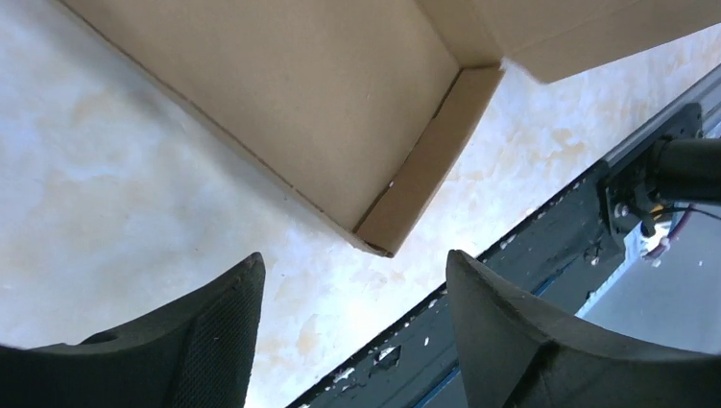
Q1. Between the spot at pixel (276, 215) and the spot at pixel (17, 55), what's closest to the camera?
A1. the spot at pixel (17, 55)

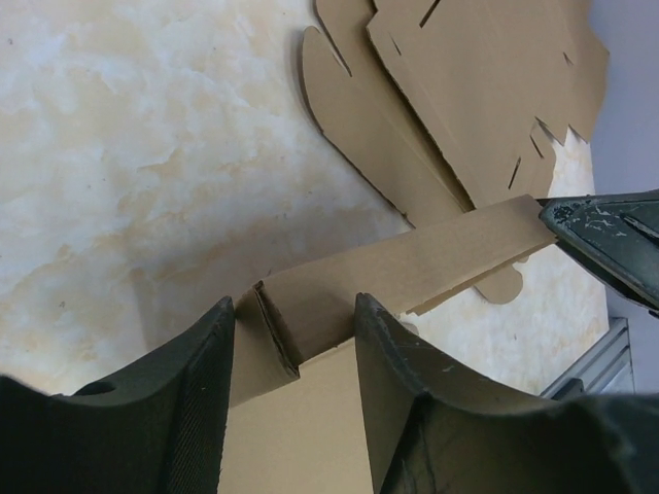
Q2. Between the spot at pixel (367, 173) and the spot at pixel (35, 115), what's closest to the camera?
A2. the spot at pixel (35, 115)

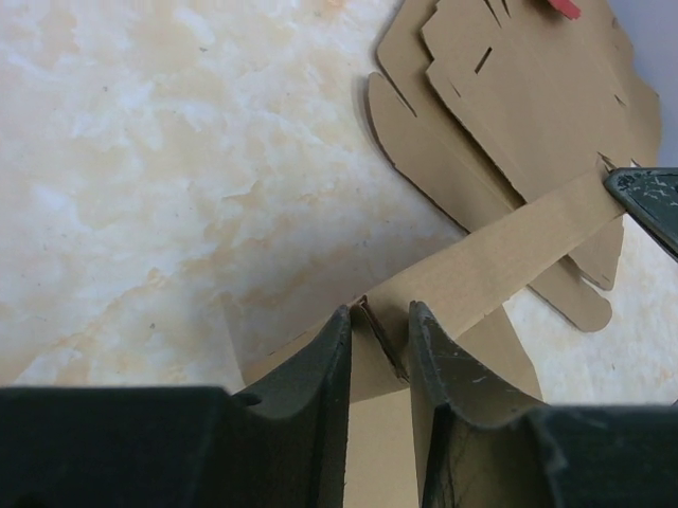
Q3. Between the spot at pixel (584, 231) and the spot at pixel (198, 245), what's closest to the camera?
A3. the spot at pixel (584, 231)

